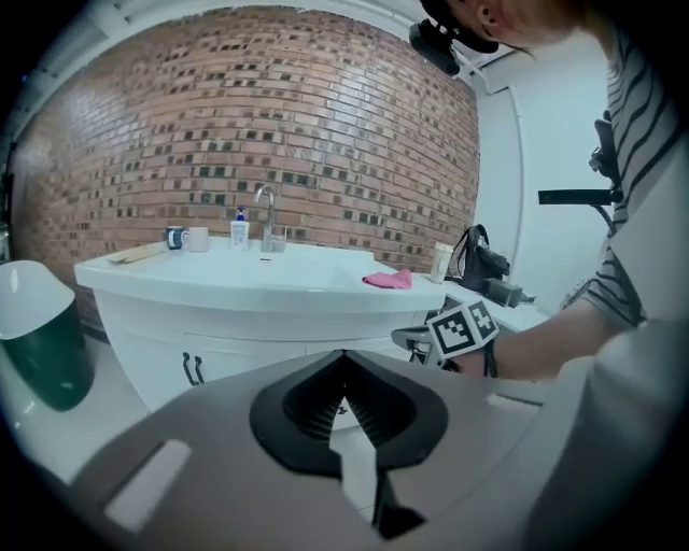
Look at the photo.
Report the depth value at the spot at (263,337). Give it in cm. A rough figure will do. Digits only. 32
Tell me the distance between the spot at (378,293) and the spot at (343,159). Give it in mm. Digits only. 687
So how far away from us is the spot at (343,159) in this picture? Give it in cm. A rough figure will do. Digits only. 68
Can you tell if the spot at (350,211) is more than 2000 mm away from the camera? No.
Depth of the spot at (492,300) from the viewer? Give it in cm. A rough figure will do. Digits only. 57
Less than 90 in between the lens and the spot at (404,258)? Yes.
